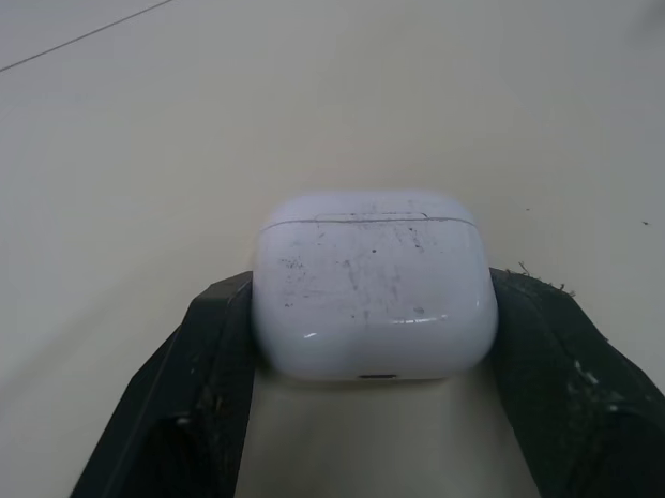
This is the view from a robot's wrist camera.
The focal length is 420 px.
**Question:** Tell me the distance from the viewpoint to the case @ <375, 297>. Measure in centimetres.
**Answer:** ~7.9 cm.

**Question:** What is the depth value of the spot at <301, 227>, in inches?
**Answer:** ~3.5 in.

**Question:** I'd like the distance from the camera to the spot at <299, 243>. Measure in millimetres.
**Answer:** ~86 mm.

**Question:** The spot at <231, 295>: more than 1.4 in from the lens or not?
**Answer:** Yes.

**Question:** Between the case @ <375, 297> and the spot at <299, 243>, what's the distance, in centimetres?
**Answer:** ~1.9 cm.

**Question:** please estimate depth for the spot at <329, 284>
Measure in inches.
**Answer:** ~3.2 in.

